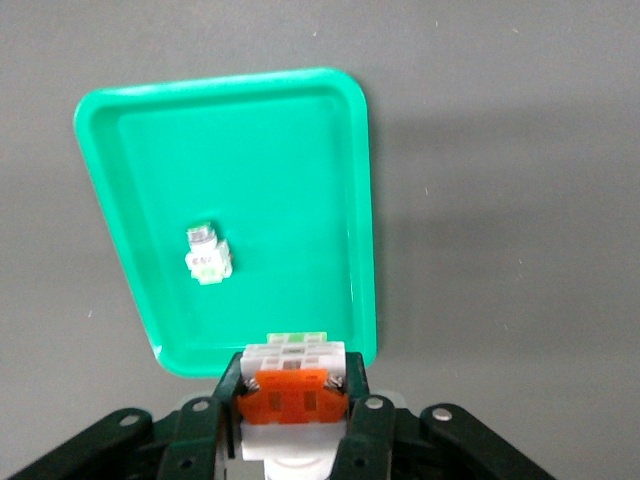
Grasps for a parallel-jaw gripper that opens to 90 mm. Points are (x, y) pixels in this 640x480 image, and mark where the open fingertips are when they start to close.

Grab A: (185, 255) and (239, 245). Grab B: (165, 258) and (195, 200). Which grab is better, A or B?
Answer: A

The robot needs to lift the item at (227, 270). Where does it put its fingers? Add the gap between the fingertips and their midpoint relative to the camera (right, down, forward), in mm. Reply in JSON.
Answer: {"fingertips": [[185, 249], [236, 243]], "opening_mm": 58, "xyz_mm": [-121, 2, 417]}

